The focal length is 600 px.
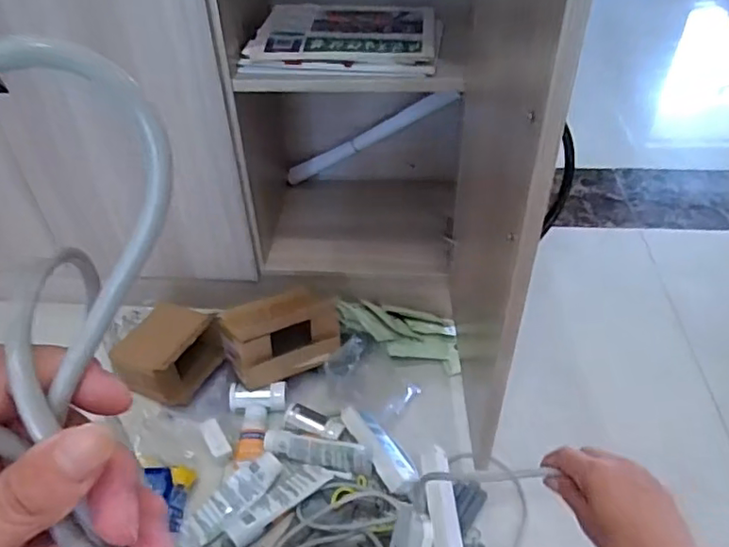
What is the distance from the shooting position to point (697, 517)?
903 mm

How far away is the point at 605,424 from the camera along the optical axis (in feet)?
3.319

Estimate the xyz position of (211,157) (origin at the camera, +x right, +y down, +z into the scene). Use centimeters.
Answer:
(-24.6, -18.7, 94.4)

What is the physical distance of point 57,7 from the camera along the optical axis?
2.593ft

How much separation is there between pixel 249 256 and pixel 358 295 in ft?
0.777

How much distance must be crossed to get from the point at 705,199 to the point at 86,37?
1.369 m

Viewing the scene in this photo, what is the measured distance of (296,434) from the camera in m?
0.955

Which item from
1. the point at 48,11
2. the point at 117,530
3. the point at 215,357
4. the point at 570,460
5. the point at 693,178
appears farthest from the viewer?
the point at 693,178

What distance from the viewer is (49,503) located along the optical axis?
6.37 inches

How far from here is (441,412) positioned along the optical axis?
102.9 centimetres

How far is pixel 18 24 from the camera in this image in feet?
2.631

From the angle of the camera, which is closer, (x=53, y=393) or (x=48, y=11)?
(x=53, y=393)

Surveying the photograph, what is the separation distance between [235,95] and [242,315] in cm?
39.3

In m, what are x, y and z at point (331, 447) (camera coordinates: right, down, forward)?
(-0.053, 0.273, 0.938)

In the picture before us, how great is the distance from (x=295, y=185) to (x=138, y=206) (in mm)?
418

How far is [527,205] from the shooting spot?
0.532 m

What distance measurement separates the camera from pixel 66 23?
802 millimetres

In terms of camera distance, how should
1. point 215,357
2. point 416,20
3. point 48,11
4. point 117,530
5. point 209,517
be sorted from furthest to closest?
point 215,357
point 416,20
point 209,517
point 48,11
point 117,530

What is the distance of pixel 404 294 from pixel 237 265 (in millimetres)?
328

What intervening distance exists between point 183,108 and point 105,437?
79.7 cm

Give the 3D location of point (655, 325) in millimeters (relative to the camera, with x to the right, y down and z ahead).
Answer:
(548, 98, 1159)

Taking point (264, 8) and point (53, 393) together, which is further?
point (264, 8)
